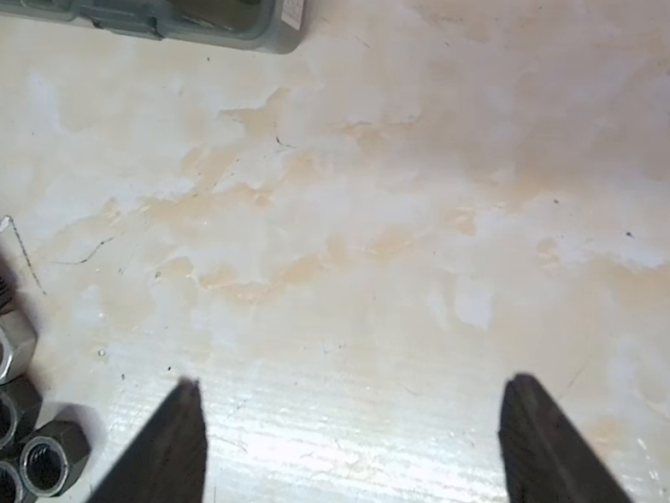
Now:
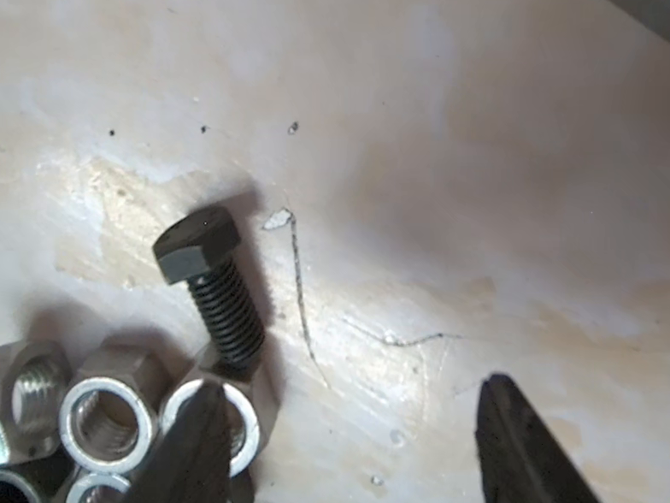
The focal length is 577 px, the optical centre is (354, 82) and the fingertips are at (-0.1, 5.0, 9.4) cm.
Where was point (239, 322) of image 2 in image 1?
out of view
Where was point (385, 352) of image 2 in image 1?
[79, 268]
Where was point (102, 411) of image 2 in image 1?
out of view
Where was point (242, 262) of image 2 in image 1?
out of view
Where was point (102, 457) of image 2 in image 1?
out of view
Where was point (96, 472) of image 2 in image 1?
out of view
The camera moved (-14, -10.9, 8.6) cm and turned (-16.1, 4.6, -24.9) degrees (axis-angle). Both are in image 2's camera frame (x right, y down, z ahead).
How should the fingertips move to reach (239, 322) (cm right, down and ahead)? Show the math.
In image 1: out of view, so can't triangulate
Estimated depth ≈ 12.9 cm
Right of the camera ≈ -2.6 cm
Down from the camera ≈ 5.0 cm
From the fingertips = (right, down, depth) - fingertips = (-2.6, 5.0, 12.9) - (-0.1, 5.0, 9.4) = (-2.5, 0.0, 3.5) cm
Would the fingertips close on that exact spot? no
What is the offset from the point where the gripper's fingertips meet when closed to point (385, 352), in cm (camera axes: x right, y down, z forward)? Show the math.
In image 1: (79, 268)
Lens distortion: small
Without the rotation = (79, 268) rotated by (16.1, -4.6, 24.9) degrees = (7, -35)
Disparity in y = -35 - 352 = -387 px
Pixels from centre = -35 - 82 = -117 px
Depth = (focal length * move down - pixels from centre * move ahead) / disparity = (577 * (-10.9) - (-117) * 8.6) / (-387) = (-6289.3 - (-1006.2)) / (-387) = -5283.1 / (-387) = 13.7 cm
Right of the camera ≈ 0.7 cm
Down from the camera ≈ 6.0 cm
From the fingertips = (right, down, depth) - fingertips = (0.7, 6.0, 13.7) - (-0.1, 5.0, 9.4) = (0.8, 1.0, 4.3) cm
Would the fingertips close on that exact spot? no
